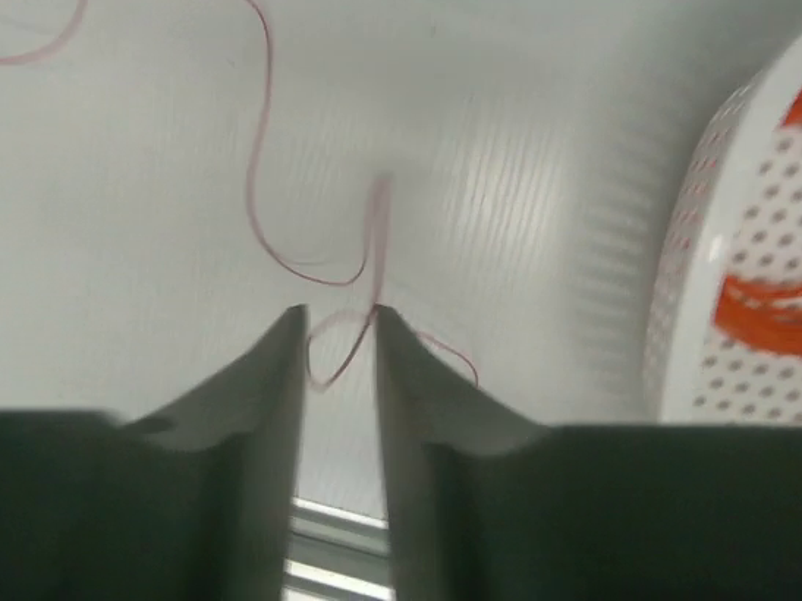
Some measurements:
With respect to the fingers, the bright-orange coil at column 758, row 307 is located on the right.
The side-to-side move that centers the gripper on the white perforated plastic basket at column 692, row 266 is 120mm to the right.
From where the picture was taken, the bright-orange coil at column 758, row 307 is about 262mm away.
The white perforated plastic basket at column 692, row 266 appears at a camera distance of 192mm.
